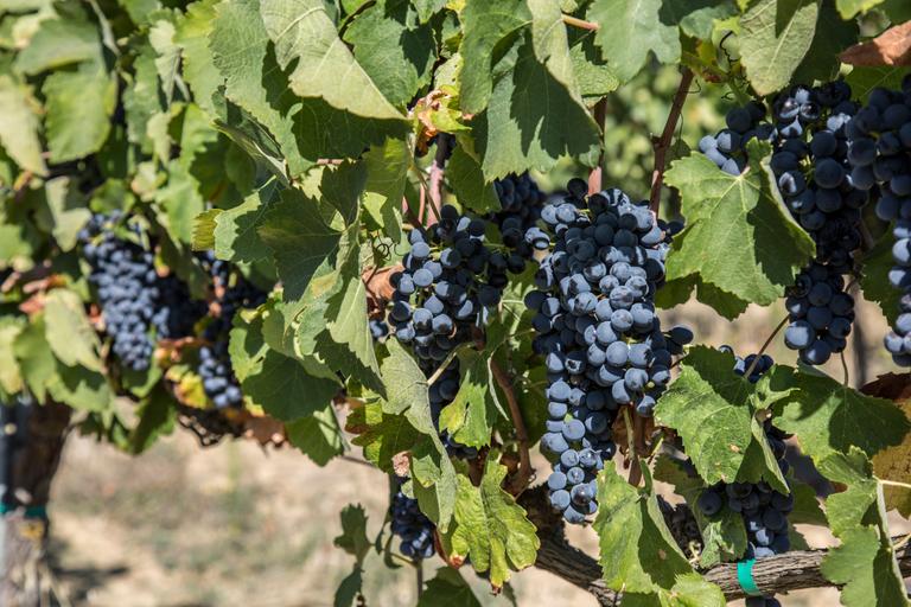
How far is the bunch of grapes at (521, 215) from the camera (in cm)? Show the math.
Edge pixels: (527, 173), (523, 257)
True span ≈ 6.2 cm
Span in pixels = sqrt((527 - 523)^2 + (257 - 173)^2) = 84 px
Focal length ≈ 3660 px
Distance from the camera = focal length * true span / span in pixels = 3660 * 6.2 / 84 = 270.1 cm
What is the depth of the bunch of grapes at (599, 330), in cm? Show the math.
Edge pixels: (556, 200), (588, 520)
True span ≈ 21.7 cm
Span in pixels = sqrt((588 - 556)^2 + (520 - 200)^2) = 322 px
Distance from the camera = focal length * true span / span in pixels = 3660 * 21.7 / 322 = 246.7 cm
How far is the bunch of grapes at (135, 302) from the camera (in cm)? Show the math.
Edge pixels: (88, 223), (190, 333)
True span ≈ 14.1 cm
Span in pixels = sqrt((190 - 88)^2 + (333 - 223)^2) = 150 px
Distance from the camera = focal length * true span / span in pixels = 3660 * 14.1 / 150 = 344.0 cm
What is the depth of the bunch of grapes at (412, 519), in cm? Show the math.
Edge pixels: (393, 477), (429, 558)
True span ≈ 6.6 cm
Span in pixels = sqrt((429 - 393)^2 + (558 - 477)^2) = 89 px
Distance from the camera = focal length * true span / span in pixels = 3660 * 6.6 / 89 = 271.4 cm
